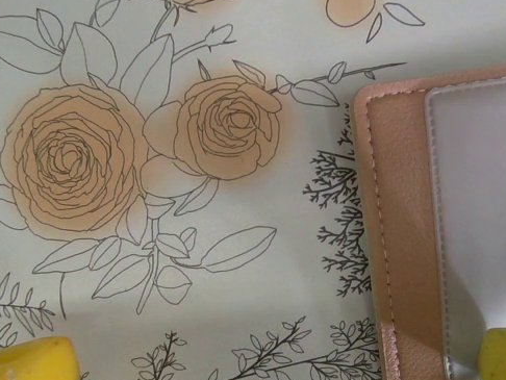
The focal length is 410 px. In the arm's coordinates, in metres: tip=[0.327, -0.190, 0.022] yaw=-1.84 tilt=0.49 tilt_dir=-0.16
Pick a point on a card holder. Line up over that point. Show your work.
Card holder: at (478, 161)
Where the gripper would land: (279, 343)
Offset right in the picture ≈ 0.046 m
Offset up in the picture ≈ 0.043 m
Picture right, in the arm's axes = (cos(yaw), sin(yaw)) = (cos(-1.84), sin(-1.84)) = (-0.266, -0.964)
Picture up, in the arm's axes = (-sin(yaw), cos(yaw)) = (0.964, -0.266)
Move = offset right * picture right + offset up * picture up = 0.046 * (-0.266, -0.964) + 0.043 * (0.964, -0.266) = (0.029, -0.056) m
Target = tip + move = (0.327, -0.190) + (0.029, -0.056) = (0.356, -0.246) m
Distance to move = sqrt(0.029^2 + (-0.056)^2) = 0.063 m
Lined up already (within 0.02 m)? 0.063 >= 0.02, so no
